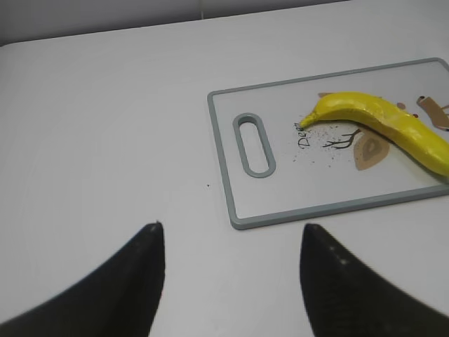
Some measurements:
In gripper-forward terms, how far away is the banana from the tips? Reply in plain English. The fingertips would draw even with the banana after a forward move of 30.3 centimeters.
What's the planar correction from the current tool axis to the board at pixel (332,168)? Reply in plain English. To center the board at pixel (332,168) on the tool axis, the gripper moves 11.9 centimeters to the right and 8.0 centimeters down.
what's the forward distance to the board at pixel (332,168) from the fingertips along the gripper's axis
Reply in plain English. Depth-wise, along the approach, the board lies in front of the fingers by 26.2 centimeters.
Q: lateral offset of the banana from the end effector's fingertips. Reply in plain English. The off-center distance of the banana from the gripper centerline is 16.3 centimeters to the right.
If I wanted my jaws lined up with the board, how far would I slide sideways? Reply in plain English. Centering the tool tip on the board calls for a sideways translation of 11.9 centimeters to the right.
